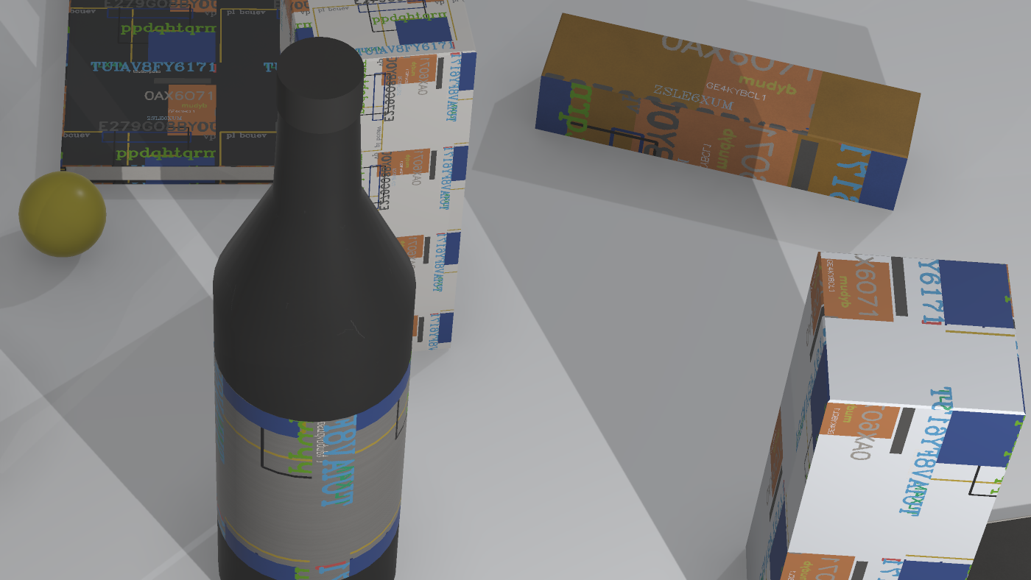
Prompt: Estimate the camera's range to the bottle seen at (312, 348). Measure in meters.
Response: 0.99

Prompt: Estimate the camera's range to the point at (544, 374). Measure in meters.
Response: 1.23

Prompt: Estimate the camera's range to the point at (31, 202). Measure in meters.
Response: 1.23

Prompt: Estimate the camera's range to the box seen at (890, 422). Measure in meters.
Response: 0.99

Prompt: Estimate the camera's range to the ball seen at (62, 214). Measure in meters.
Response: 1.22

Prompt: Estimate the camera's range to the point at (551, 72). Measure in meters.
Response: 1.30

